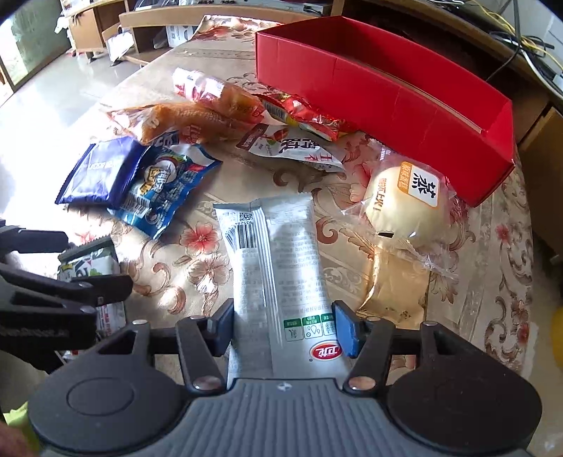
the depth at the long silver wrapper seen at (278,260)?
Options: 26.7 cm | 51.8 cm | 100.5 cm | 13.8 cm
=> 13.8 cm
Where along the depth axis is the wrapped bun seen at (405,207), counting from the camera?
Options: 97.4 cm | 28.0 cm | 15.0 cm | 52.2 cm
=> 15.0 cm
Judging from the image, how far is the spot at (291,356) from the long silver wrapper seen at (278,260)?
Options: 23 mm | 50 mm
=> 50 mm
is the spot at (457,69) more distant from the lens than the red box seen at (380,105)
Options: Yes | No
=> Yes
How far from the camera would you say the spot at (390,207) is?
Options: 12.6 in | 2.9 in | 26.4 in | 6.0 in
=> 6.0 in
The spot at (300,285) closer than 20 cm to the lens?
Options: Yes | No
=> Yes
